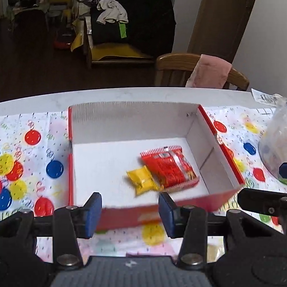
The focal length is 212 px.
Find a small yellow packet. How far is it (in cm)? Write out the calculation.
Location: (141, 182)
Opposite edges: (137, 168), (148, 191)
Apparent span = √((148 − 137)² + (191 − 168)²) = 25 px
Physical span ≈ 4.9 cm
Depth = focal length × physical span ÷ apparent span = 212 × 4.9 ÷ 25 = 41.6 cm
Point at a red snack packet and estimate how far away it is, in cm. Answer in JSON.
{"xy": [168, 167], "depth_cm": 41.3}
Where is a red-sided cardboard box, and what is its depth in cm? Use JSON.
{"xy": [223, 200], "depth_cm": 34.2}
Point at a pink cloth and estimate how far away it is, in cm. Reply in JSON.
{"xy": [209, 74], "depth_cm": 86.2}
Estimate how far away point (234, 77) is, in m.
0.839
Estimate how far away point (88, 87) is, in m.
1.815
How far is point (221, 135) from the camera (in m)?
0.549
